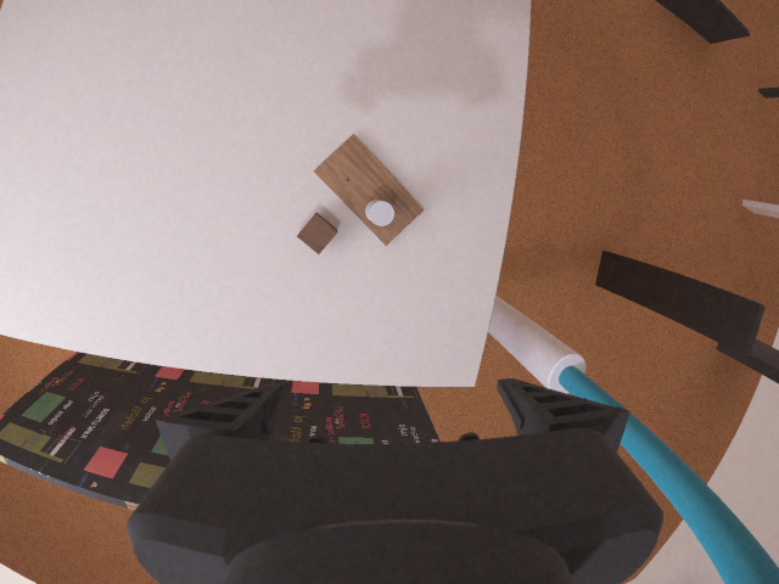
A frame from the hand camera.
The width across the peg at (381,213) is 3 centimeters.
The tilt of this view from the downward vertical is 18°.
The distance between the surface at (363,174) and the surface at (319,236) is 10 centimeters.
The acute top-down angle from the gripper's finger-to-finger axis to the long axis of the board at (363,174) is 48°.
